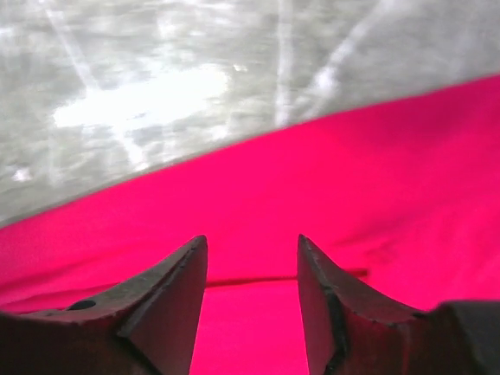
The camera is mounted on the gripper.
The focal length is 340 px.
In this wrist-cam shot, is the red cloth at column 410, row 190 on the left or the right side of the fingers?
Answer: right
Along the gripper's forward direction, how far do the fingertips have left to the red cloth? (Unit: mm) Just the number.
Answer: 75
